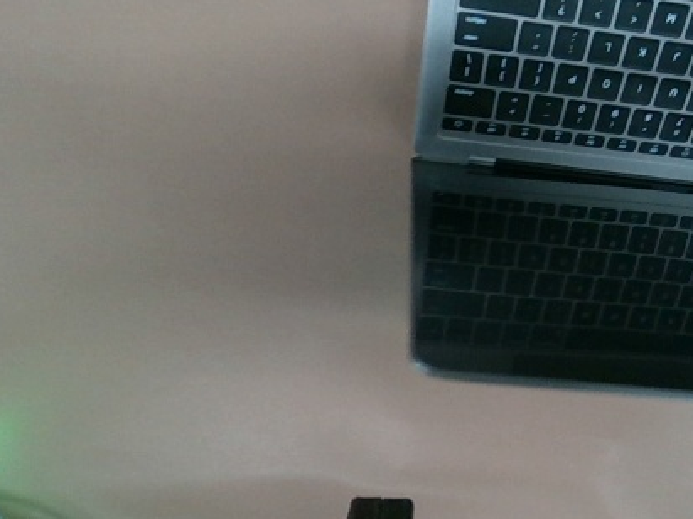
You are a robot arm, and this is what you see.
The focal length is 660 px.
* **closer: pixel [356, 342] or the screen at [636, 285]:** the screen at [636, 285]
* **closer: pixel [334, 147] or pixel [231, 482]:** pixel [334, 147]
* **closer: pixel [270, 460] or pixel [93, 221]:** pixel [93, 221]
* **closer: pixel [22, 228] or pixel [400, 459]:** pixel [22, 228]
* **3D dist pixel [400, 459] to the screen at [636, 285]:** 29.9 cm
